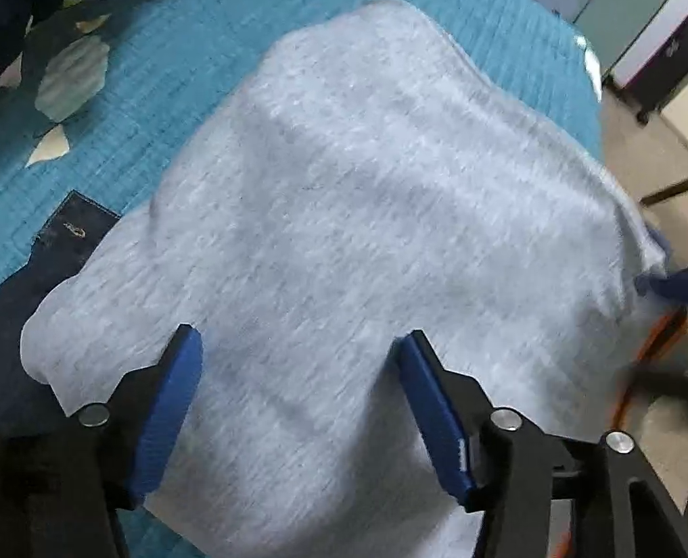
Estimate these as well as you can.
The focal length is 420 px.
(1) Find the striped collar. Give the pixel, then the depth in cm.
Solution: Not visible
